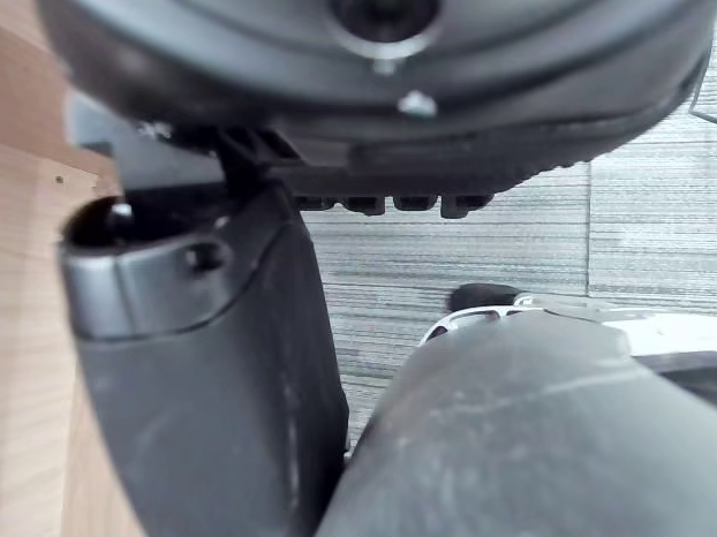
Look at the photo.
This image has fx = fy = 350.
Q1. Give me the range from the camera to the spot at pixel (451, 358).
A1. 7 cm

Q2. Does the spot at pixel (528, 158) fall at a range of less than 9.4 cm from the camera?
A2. Yep

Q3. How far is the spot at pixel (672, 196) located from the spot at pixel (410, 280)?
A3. 42 cm

